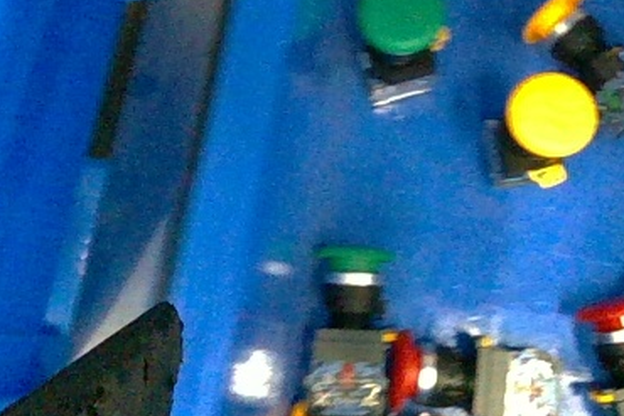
The red button at pixel (405, 356) sits 291 mm from the camera.
A grasp on the yellow button at pixel (552, 113) requires a jaw opening of about 38 mm.
The z-distance from the camera to the yellow button at pixel (552, 113) is 282 mm.
